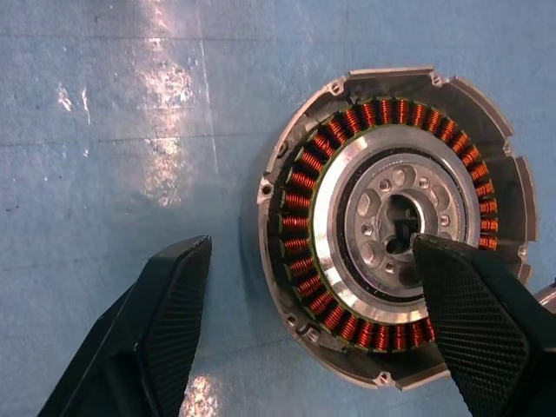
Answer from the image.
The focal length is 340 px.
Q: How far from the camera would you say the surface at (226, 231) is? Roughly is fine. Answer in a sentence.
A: The camera is separated from the surface at (226, 231) by 12 cm.
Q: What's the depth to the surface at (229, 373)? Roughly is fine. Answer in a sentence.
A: The surface at (229, 373) lies at roughly 12 cm from the camera.
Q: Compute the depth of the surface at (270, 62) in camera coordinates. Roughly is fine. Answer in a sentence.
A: The surface at (270, 62) appears at a camera distance of 13 cm.
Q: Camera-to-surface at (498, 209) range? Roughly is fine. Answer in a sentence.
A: Relative to the camera, the surface at (498, 209) sits at a depth of 13 cm.
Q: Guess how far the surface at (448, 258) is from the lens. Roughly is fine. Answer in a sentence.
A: The estimated depth of the surface at (448, 258) from the camera is 8 cm.
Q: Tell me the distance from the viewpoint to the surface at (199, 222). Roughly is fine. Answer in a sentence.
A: The surface at (199, 222) has a depth from the camera of 12 cm.
